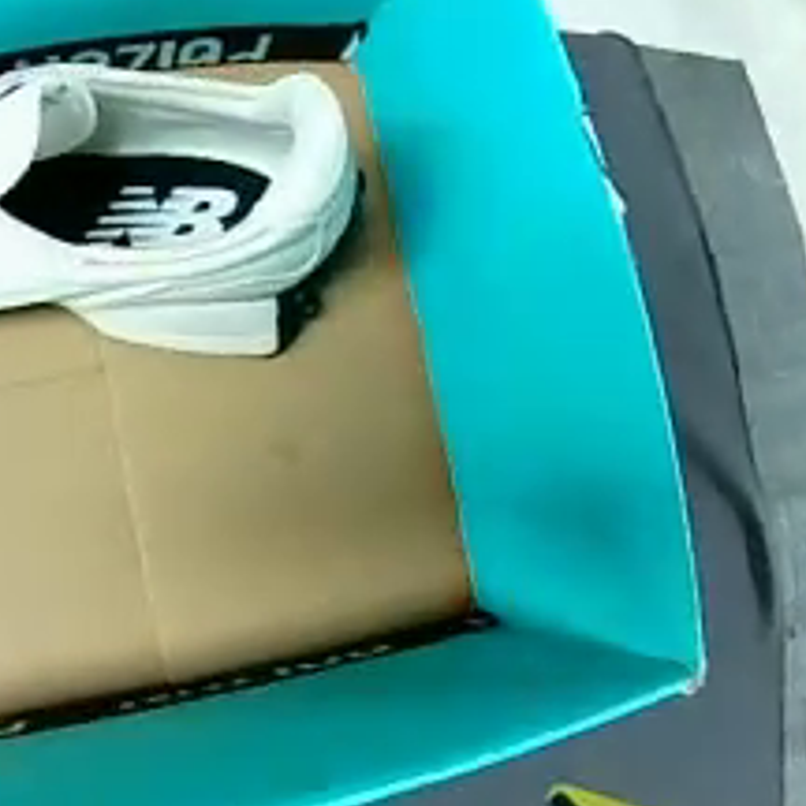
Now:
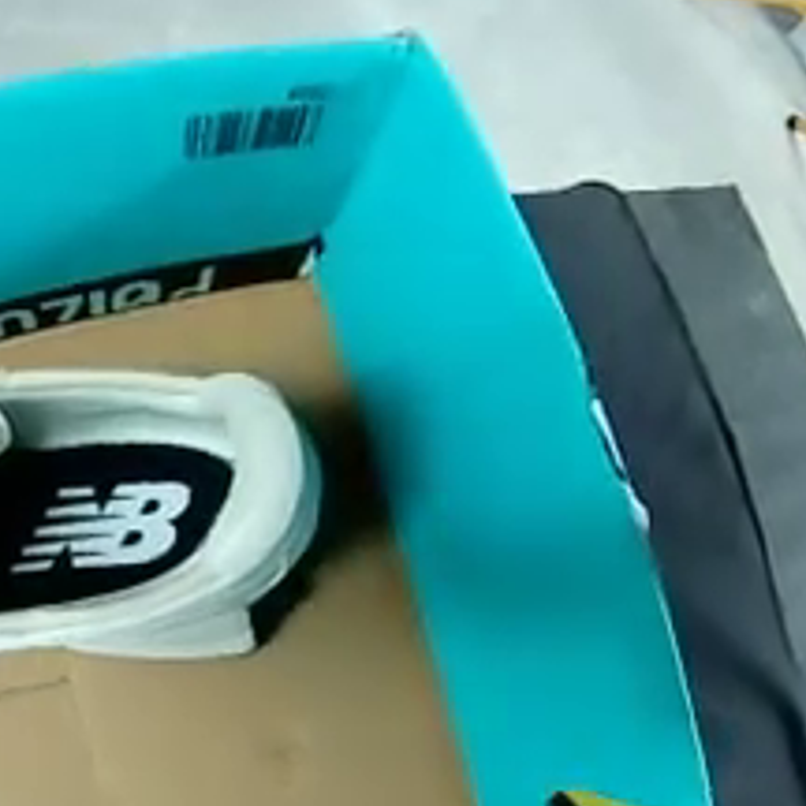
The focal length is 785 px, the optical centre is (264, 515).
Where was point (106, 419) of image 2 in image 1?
[171, 130]
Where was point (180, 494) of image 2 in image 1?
[228, 198]
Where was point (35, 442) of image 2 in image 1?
[107, 146]
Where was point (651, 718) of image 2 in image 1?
[625, 383]
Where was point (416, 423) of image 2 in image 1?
[437, 178]
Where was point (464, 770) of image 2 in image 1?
[452, 497]
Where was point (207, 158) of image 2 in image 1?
out of view
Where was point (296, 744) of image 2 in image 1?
[304, 448]
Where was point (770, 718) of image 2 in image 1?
[733, 523]
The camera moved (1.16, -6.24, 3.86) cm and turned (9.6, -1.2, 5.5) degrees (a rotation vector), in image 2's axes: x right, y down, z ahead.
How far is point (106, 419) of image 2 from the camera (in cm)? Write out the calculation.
Match in image 1: (171, 130)
Lens distortion: too large to triangulate
Depth by eye ≈ 24.8 cm
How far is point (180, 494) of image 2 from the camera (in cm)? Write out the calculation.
Match in image 1: (228, 198)
Lens distortion: too large to triangulate
Depth by eye ≈ 25.8 cm
